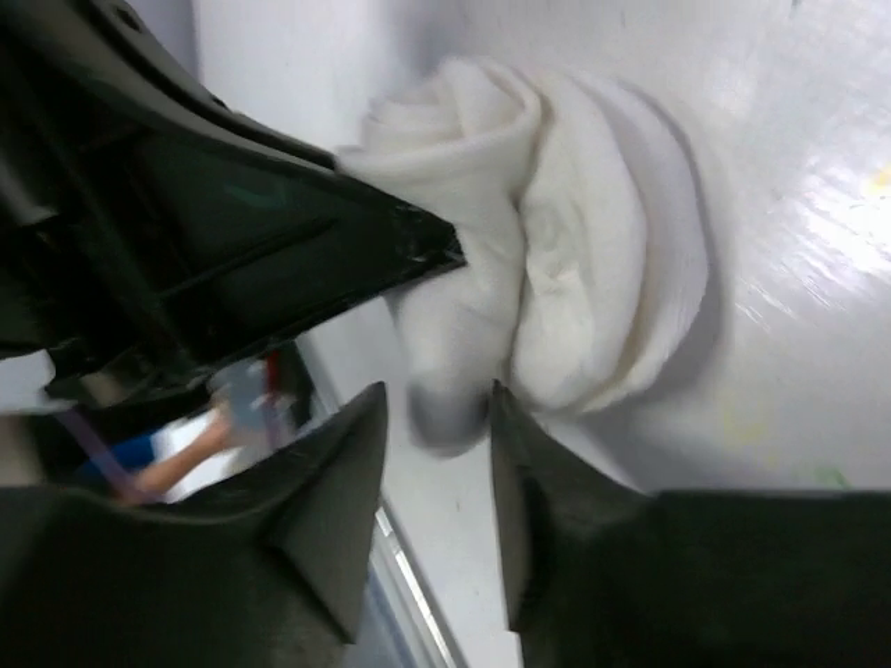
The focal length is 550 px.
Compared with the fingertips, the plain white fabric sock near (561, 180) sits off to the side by 1.1 inches right.
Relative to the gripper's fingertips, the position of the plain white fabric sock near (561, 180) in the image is higher.
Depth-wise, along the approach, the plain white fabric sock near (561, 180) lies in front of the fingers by 0.8 inches.
